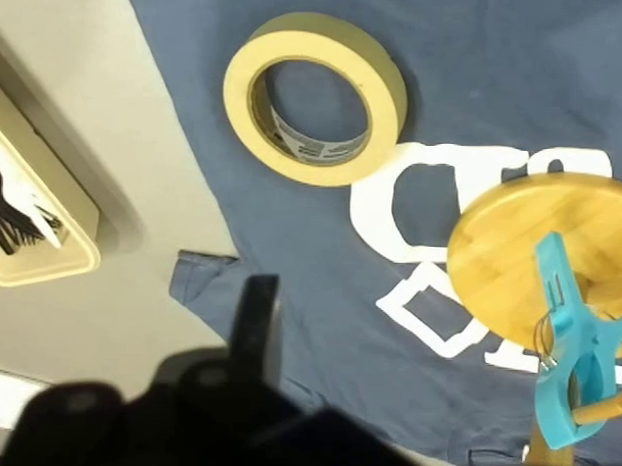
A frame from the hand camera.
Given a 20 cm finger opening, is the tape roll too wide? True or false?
false

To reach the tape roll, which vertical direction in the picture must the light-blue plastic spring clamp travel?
up

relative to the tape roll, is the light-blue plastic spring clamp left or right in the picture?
right

